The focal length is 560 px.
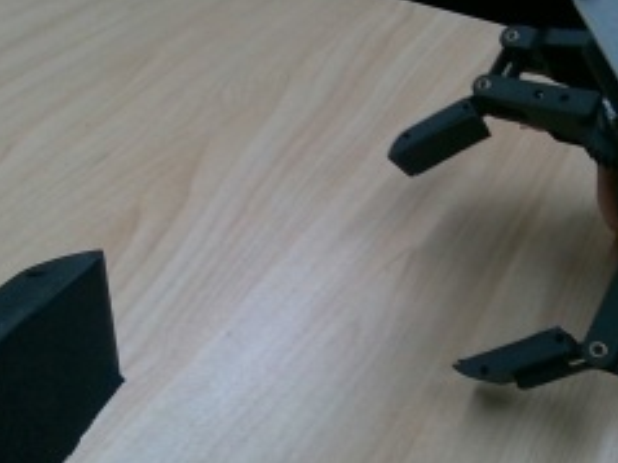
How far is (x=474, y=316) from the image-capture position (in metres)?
0.235

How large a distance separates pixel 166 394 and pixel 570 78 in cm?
19.9

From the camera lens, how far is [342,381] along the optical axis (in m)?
0.216

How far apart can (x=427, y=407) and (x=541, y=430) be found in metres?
0.041

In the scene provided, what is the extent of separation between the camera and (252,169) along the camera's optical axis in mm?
303

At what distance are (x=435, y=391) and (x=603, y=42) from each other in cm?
13.2

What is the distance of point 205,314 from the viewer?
23.9cm

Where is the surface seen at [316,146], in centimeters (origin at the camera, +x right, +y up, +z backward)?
(0.5, 4.8, -31.5)

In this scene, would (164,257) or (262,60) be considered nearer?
(164,257)

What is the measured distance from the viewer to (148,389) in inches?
8.48

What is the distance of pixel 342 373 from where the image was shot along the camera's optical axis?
0.218m

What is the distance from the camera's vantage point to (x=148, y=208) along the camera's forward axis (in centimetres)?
28.4

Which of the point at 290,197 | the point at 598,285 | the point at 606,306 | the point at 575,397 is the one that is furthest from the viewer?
the point at 290,197

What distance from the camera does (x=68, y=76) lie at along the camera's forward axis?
1.219 feet

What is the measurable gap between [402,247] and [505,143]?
101 millimetres

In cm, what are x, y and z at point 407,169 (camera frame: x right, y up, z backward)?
(4.3, 2.7, -24.6)

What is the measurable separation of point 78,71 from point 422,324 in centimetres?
28.5

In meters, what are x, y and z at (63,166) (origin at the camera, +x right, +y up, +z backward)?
(-0.134, 0.035, -0.308)

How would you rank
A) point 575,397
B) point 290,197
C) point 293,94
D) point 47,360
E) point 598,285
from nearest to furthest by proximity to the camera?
point 47,360
point 575,397
point 598,285
point 290,197
point 293,94

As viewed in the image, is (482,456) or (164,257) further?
(164,257)

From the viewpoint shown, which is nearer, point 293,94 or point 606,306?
point 606,306

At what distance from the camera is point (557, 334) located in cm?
18.1

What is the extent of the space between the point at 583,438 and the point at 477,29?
0.304 metres
